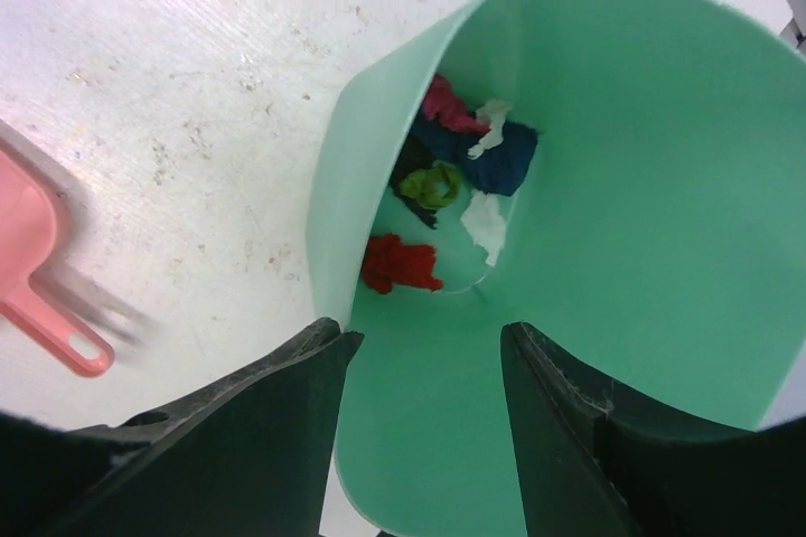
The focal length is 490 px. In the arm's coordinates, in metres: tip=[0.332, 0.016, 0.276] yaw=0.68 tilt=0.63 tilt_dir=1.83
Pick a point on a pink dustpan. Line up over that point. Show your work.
Pink dustpan: at (12, 213)
Where the gripper would land: (331, 196)
Gap right in the image: about -0.218 m
Gap up in the image: about -0.001 m
Image right, in the arm's axes = (cos(yaw), sin(yaw)) = (cos(0.68), sin(0.68)) = (0.778, 0.629)
Image up, in the arm's axes = (-sin(yaw), cos(yaw)) = (-0.629, 0.778)
Move = gap right * image right + gap up * image up = -0.218 * (0.778, 0.629) + (-0.001) * (-0.629, 0.778) = (-0.169, -0.138) m
New position = tip + move = (0.332, 0.016) + (-0.169, -0.138) = (0.163, -0.122) m
Distance to move = sqrt((-0.169)^2 + (-0.138)^2) = 0.218 m
Lined up to begin with (within 0.02 m)? 0.218 >= 0.02, so no
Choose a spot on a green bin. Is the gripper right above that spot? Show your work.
Green bin: at (682, 209)
Where the gripper would land: (331, 196)
Gap right in the image: about 0.176 m
Gap up in the image: about 0.013 m (measured in the arm's xy plane; from this camera angle, the point appears below the landing spot)
Image right, in the arm's axes = (cos(yaw), sin(yaw)) = (cos(0.68), sin(0.68)) = (0.778, 0.629)
Image up, in the arm's axes = (-sin(yaw), cos(yaw)) = (-0.629, 0.778)
Move = gap right * image right + gap up * image up = 0.176 * (0.778, 0.629) + 0.013 * (-0.629, 0.778) = (0.129, 0.121) m
New position = tip + move = (0.332, 0.016) + (0.129, 0.121) = (0.461, 0.137) m
Distance to move = sqrt(0.129^2 + 0.121^2) = 0.177 m
Lined up (within 0.02 m)? 0.177 >= 0.02, so no
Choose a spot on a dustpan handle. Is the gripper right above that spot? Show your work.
Dustpan handle: at (36, 313)
Where the gripper would land: (331, 196)
Gap right in the image: about -0.204 m
Gap up in the image: about -0.064 m
Image right, in the arm's axes = (cos(yaw), sin(yaw)) = (cos(0.68), sin(0.68)) = (0.778, 0.629)
Image up, in the arm's axes = (-sin(yaw), cos(yaw)) = (-0.629, 0.778)
Move = gap right * image right + gap up * image up = -0.204 * (0.778, 0.629) + (-0.064) * (-0.629, 0.778) = (-0.118, -0.178) m
New position = tip + move = (0.332, 0.016) + (-0.118, -0.178) = (0.214, -0.162) m
Distance to move = sqrt((-0.118)^2 + (-0.178)^2) = 0.214 m
Lined up (within 0.02 m)? 0.214 >= 0.02, so no
